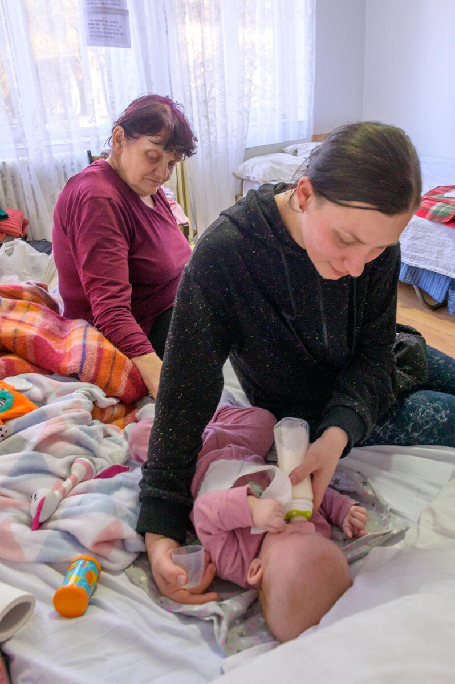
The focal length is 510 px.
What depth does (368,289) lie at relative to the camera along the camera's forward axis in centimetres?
100

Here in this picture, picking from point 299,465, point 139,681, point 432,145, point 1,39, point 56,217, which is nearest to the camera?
point 139,681

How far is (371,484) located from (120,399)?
26.1 inches

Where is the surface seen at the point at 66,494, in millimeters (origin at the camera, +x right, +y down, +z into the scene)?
(-303, 287, 958)

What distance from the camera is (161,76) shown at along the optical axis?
131 inches

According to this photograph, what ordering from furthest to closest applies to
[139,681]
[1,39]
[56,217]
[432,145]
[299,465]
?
1. [432,145]
2. [1,39]
3. [56,217]
4. [299,465]
5. [139,681]

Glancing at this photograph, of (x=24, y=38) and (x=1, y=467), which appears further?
(x=24, y=38)

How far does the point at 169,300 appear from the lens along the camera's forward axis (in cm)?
157

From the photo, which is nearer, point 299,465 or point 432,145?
point 299,465

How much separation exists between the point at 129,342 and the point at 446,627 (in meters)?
1.00

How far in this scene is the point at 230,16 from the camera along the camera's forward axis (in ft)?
11.6

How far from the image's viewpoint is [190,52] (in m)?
3.40

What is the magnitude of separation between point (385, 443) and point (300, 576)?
48cm

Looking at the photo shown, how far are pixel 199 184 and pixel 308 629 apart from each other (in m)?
3.40

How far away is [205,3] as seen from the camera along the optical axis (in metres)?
3.36

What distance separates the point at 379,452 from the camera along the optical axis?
1.11 meters

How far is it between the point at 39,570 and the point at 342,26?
4641 millimetres

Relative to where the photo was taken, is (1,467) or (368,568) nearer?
(368,568)

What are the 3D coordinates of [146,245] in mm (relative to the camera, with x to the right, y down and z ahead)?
(-237, -283, 1500)

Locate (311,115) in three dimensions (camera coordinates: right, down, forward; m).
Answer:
(0.69, -1.86, 4.20)

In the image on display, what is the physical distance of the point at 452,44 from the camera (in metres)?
3.69

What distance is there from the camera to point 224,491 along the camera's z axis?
34.1 inches

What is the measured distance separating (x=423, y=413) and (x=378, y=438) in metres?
0.11
